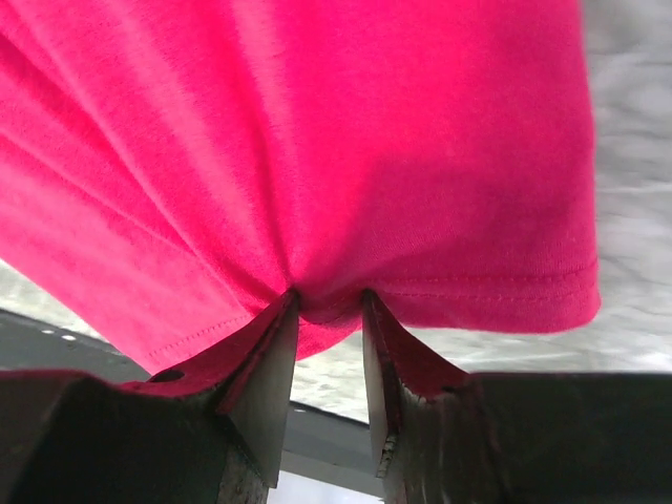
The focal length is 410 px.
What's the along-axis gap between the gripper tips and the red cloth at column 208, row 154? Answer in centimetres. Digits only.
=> 1.4
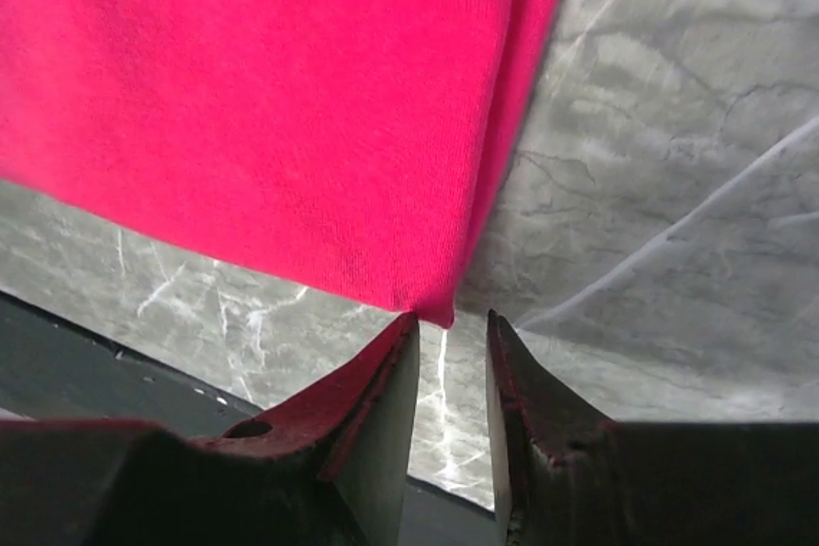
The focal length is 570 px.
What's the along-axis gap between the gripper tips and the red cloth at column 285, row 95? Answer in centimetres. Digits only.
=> 2.0
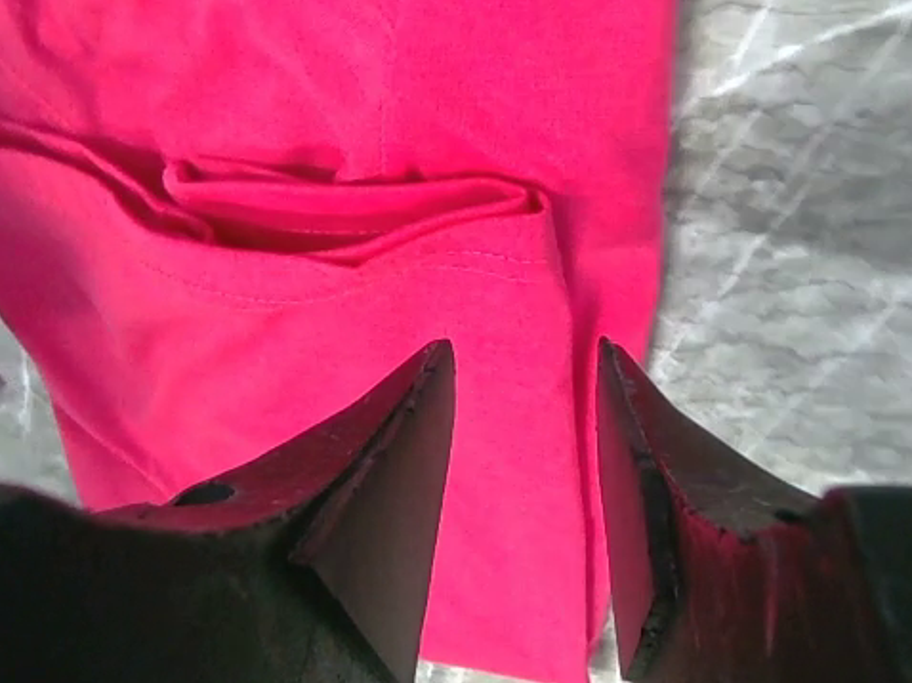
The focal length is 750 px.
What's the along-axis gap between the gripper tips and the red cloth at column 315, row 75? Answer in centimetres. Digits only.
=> 6.6
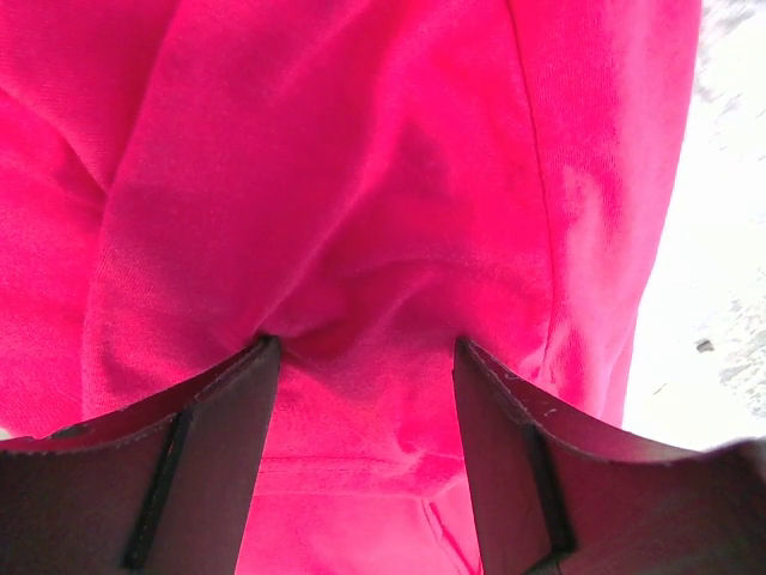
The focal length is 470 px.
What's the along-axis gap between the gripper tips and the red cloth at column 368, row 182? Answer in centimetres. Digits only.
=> 2.0
